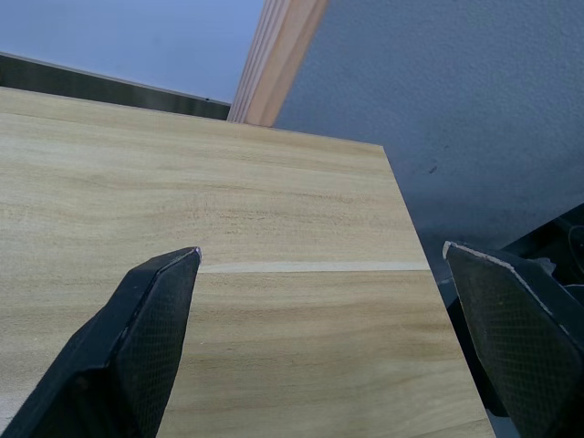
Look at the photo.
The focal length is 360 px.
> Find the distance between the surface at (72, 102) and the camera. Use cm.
Around 19.0 cm
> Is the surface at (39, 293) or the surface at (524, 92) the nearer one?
The surface at (39, 293)
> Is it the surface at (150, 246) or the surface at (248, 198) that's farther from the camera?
The surface at (248, 198)
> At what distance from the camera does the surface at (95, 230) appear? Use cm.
Around 16.0 cm
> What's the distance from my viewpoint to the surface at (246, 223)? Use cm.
Around 18.7 cm
